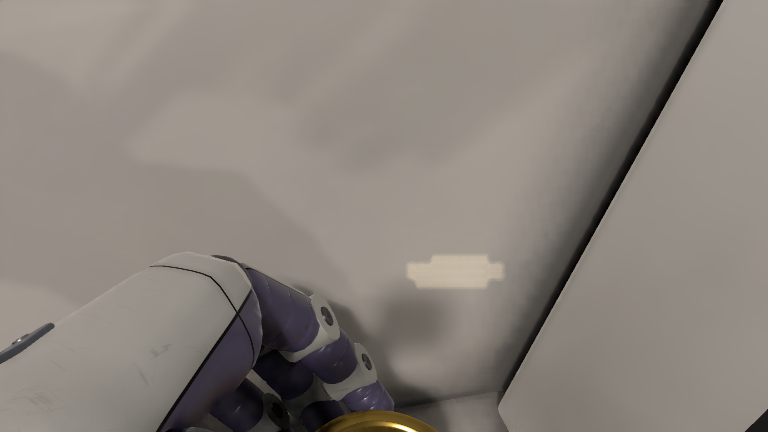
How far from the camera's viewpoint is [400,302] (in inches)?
11.71

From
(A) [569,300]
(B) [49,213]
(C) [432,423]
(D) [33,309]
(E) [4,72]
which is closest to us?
(E) [4,72]

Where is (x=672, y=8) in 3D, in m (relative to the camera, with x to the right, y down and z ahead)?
(0.115, -0.083, 0.235)

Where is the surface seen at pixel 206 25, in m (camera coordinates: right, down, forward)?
(-0.054, -0.058, 0.181)

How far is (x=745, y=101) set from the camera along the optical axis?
8.06 inches

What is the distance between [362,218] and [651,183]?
12.1cm

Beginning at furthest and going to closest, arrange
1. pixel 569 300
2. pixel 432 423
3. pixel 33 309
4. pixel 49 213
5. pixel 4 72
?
1. pixel 432 423
2. pixel 569 300
3. pixel 33 309
4. pixel 49 213
5. pixel 4 72

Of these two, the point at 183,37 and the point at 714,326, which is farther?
the point at 714,326

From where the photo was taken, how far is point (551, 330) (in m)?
0.306

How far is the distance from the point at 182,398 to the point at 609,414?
0.747 ft

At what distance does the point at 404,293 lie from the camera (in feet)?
0.964

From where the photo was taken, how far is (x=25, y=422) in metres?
0.073

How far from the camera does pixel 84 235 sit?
214 mm

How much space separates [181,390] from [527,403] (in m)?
0.266

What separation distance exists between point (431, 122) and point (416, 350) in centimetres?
14.8

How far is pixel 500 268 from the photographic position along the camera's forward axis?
30.7 centimetres

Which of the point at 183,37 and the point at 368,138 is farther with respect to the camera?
the point at 368,138

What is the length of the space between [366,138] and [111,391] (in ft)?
0.510

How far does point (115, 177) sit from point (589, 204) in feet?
0.713

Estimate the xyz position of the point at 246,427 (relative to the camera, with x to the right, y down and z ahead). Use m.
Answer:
(-0.045, 0.069, 0.192)

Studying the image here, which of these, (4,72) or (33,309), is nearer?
(4,72)

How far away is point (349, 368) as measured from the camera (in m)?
0.186

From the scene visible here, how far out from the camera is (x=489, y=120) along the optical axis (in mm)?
241
